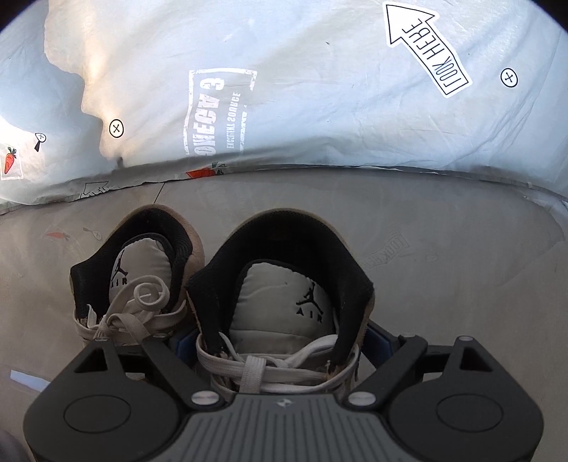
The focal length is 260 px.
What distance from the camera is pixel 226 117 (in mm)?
279

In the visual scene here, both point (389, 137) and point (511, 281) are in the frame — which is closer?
point (511, 281)

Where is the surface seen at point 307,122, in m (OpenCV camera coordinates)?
(0.027, -0.155, 0.281)

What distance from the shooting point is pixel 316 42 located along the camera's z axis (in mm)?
202

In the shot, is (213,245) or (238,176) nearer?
(213,245)

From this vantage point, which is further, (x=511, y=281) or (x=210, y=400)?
(x=511, y=281)

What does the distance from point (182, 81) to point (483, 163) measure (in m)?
0.419

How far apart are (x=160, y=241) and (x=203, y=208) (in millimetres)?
155

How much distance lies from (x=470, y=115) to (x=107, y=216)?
49.0 cm

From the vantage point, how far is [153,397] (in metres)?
0.052

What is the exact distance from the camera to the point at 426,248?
243 millimetres

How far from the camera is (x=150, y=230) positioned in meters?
0.151

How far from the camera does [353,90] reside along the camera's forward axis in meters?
0.241

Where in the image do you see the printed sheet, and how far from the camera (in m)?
[319,89], 0.246 m

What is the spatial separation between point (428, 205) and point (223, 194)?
24.6 cm

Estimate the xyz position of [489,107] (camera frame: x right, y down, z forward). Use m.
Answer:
(0.255, -0.185, 0.217)

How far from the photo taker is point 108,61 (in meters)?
0.196

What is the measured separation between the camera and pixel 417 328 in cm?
19.4
